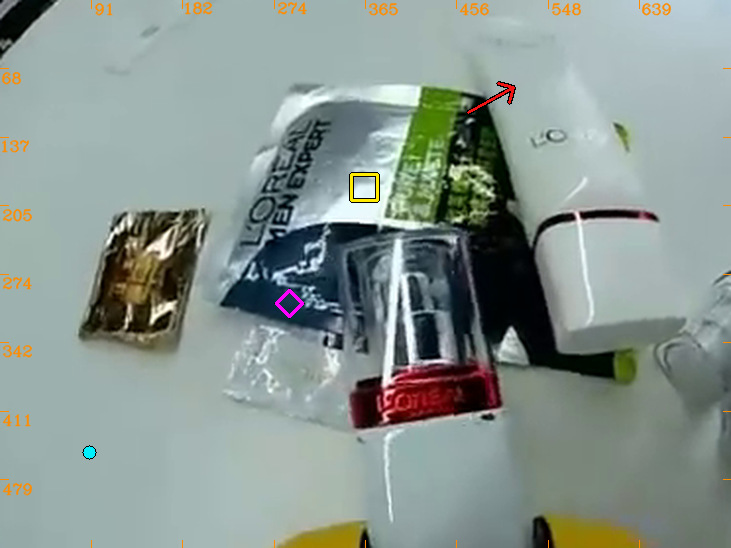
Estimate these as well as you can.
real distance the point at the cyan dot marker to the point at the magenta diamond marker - 117 millimeters.
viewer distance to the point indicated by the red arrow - 147 millimeters.
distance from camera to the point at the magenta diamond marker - 143 millimeters.
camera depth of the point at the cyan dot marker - 141 millimeters.
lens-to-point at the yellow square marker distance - 157 millimeters.
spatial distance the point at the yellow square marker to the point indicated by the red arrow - 72 millimeters.
